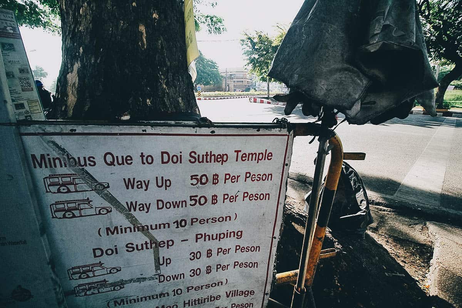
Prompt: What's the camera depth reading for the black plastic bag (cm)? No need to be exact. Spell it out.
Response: Two hundred one centimetres.

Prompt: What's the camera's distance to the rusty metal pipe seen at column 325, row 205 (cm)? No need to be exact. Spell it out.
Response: One hundred nineteen centimetres.

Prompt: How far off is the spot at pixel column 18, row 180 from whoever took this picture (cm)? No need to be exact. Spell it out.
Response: Ninety-four centimetres.

